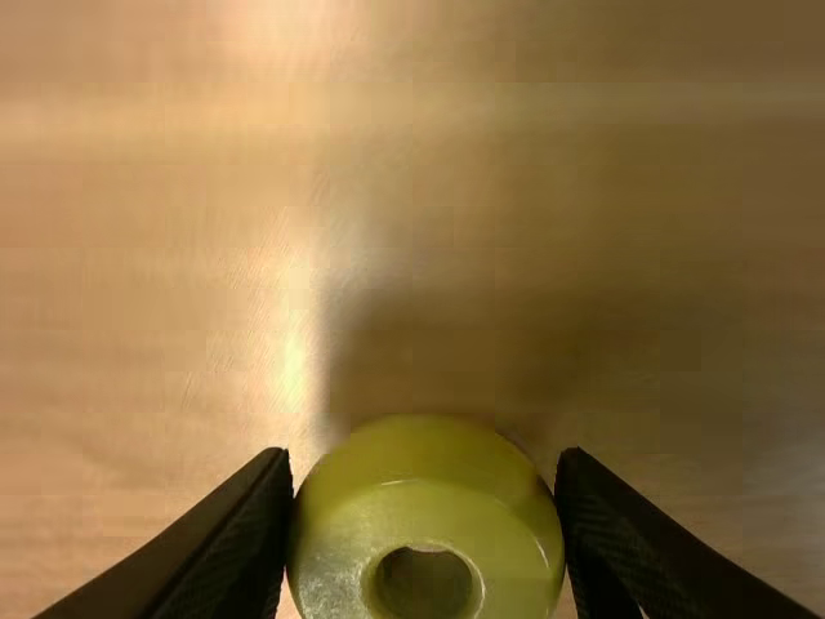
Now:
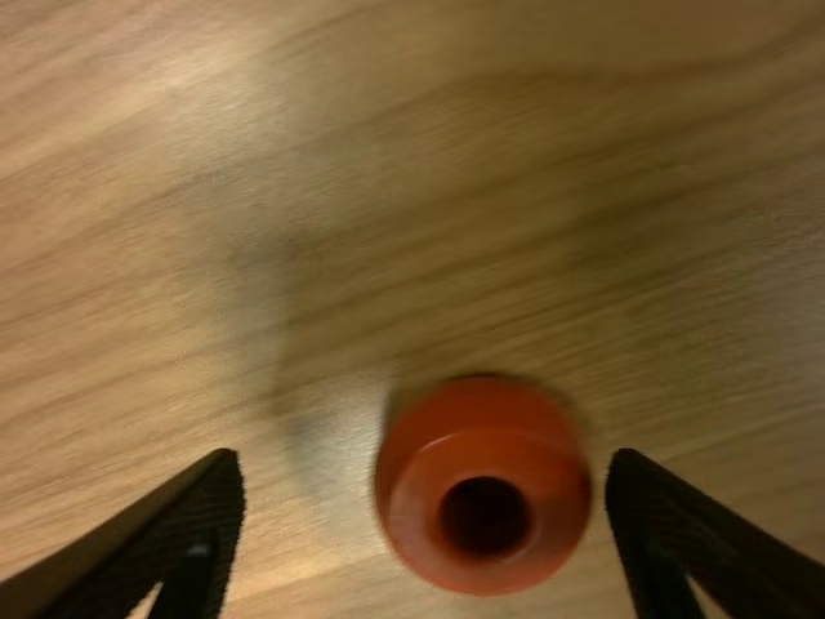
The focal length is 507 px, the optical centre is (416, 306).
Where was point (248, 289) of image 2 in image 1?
out of view
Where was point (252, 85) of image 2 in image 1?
out of view
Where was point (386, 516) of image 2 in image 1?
moved
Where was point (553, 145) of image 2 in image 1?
out of view
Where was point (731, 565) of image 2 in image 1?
on the gripper
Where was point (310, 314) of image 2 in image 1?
out of view
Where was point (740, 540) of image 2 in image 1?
on the gripper
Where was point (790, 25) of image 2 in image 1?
out of view
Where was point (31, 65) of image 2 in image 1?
out of view
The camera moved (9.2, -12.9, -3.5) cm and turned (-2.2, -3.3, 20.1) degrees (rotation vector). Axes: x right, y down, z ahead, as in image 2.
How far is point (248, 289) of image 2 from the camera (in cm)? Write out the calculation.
In image 1: out of view, so can't triangulate
Depth by eye ≈ 10.0 cm
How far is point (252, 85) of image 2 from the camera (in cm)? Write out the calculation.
In image 1: out of view, so can't triangulate
Depth by eye ≈ 8.9 cm
